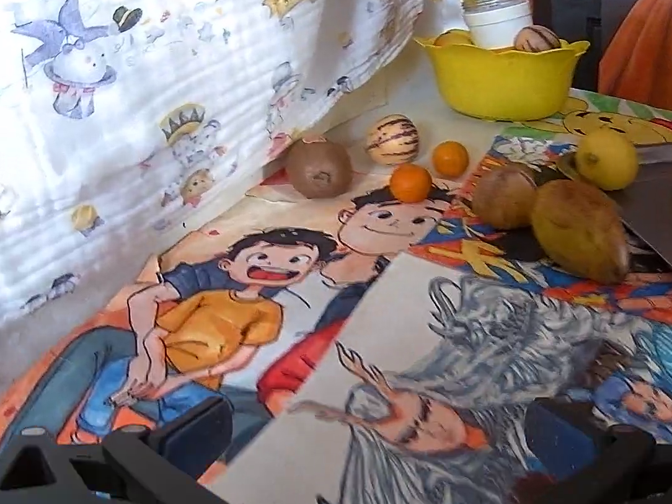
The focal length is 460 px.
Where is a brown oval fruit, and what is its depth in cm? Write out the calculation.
Location: (317, 165)
Opposite edges: (286, 170), (351, 167)
Size in pixels = √((351 - 286)² + (170 - 167)²) = 65 px
True size ≈ 5.3 cm
Depth = focal length × true size / size in pixels = 460 × 5.3 / 65 = 37.5 cm
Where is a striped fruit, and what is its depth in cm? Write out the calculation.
Location: (393, 137)
Opposite edges: (366, 139), (418, 139)
Size in pixels = 418 - 366 = 52 px
True size ≈ 4.7 cm
Depth = focal length × true size / size in pixels = 460 × 4.7 / 52 = 41.6 cm
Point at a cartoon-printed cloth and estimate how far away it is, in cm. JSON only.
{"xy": [103, 48], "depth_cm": 17.6}
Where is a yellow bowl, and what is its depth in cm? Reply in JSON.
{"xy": [486, 84], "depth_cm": 46.9}
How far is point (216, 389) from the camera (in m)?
0.21
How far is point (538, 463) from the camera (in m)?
0.16
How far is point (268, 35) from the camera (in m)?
0.28
